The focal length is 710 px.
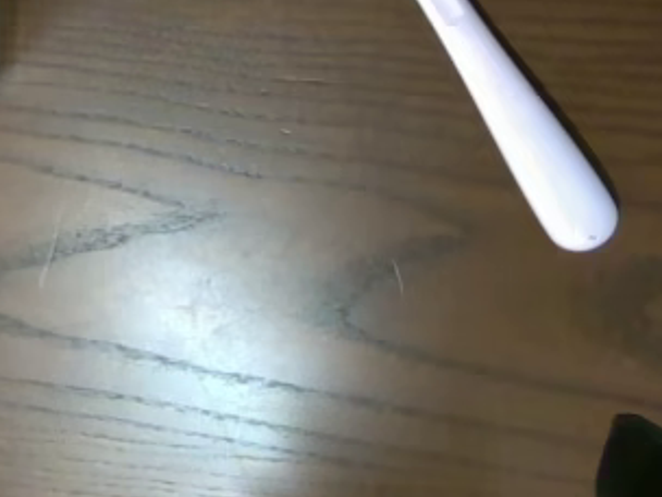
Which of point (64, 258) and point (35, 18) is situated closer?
point (35, 18)

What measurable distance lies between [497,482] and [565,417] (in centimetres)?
3.7

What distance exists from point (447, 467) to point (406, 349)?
52 millimetres

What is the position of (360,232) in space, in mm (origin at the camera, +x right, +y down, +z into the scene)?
(9, -6, 243)

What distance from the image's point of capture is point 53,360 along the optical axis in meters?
0.265

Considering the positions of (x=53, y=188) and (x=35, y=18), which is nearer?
(x=35, y=18)

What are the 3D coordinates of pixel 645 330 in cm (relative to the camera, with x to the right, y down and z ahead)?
(10.5, 2.7, 25.4)

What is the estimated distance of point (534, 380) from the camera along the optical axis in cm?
26.2

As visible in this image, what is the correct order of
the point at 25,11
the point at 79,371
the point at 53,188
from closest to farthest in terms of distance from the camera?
the point at 25,11, the point at 53,188, the point at 79,371

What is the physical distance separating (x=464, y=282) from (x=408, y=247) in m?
0.023

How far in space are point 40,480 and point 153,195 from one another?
0.137 metres

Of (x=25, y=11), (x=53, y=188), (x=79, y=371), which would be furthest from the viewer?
(x=79, y=371)

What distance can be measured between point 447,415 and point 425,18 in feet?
0.464

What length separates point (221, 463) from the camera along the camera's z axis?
0.280m

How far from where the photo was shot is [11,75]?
0.225 metres

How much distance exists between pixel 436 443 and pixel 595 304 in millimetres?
77

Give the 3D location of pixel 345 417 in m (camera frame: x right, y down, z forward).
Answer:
(0.004, 0.063, 0.270)

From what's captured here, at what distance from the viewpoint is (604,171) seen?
0.233 meters

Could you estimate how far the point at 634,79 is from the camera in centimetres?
22.3

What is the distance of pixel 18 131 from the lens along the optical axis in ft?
0.761

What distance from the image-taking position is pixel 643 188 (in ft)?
0.771

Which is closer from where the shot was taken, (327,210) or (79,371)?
(327,210)

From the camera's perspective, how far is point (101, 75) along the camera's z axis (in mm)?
225
